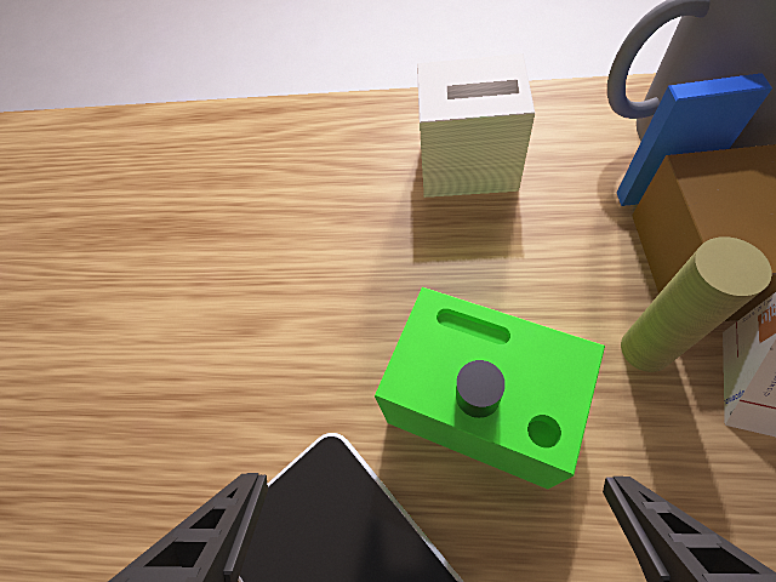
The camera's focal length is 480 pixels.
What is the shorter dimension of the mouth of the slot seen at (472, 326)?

0.9 cm

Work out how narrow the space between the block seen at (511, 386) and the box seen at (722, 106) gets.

12.0 cm

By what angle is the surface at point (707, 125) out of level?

90 degrees

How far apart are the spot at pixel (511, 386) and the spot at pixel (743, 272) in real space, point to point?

9.5 cm

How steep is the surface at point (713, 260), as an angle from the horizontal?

0 degrees

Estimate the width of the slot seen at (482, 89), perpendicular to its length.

1.1 cm

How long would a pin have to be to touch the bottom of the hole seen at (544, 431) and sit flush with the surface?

1.1 cm

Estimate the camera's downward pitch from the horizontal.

62 degrees

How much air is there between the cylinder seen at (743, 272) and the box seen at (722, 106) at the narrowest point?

8.1 cm

